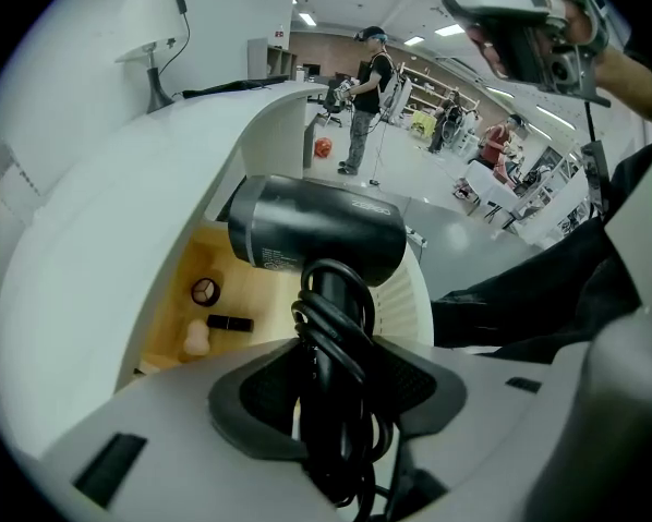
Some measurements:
How far from the camera would you say the short black stick located at column 228, row 322 is? Tell me briefly.

That's 0.245 m.

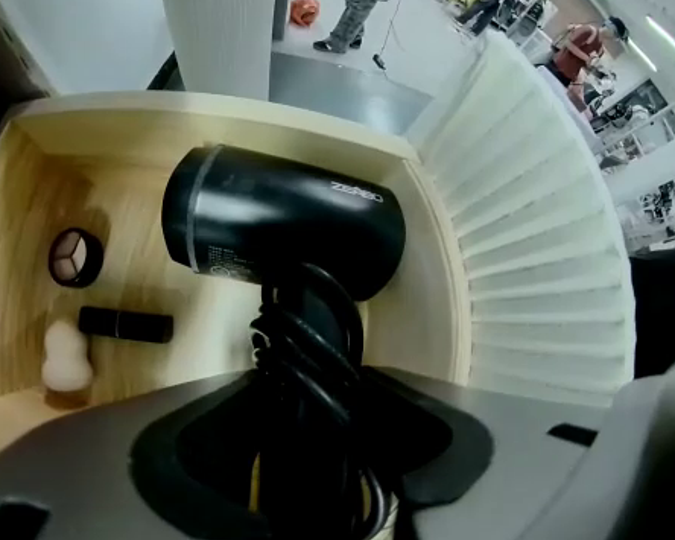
How far from the camera would you say the black hair dryer located at column 278, row 224 is? Tell me briefly.

That's 0.103 m.

